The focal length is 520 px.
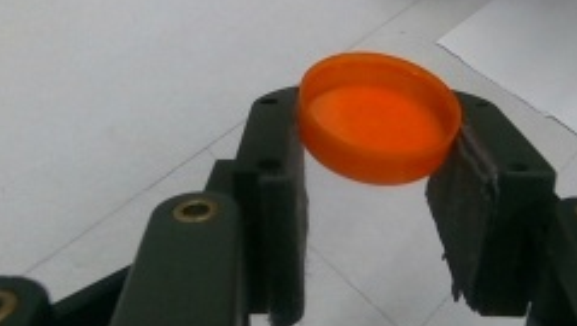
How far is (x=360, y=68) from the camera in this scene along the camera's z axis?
0.372 ft

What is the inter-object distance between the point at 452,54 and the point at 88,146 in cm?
13.9

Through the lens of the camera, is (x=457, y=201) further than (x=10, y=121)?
No

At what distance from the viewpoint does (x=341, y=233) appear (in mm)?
159

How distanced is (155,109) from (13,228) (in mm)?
60

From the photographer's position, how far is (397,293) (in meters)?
0.15

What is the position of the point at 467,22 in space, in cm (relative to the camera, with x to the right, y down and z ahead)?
(7.5, -5.8, 21.5)

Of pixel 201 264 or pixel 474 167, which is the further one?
pixel 474 167

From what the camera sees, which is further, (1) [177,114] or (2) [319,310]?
(1) [177,114]

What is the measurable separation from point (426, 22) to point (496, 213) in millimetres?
152

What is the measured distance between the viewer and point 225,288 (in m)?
0.06

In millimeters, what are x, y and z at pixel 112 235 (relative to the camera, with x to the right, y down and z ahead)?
(-53, 22, 162)

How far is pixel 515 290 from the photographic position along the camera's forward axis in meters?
0.09

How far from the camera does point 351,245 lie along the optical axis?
0.514 feet

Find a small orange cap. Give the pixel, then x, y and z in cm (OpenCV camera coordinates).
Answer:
[377, 119], at (1.8, -0.9, 10.6)

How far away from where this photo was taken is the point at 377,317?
143 mm

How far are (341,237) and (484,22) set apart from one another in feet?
0.39

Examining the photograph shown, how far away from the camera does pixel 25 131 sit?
18.7 centimetres
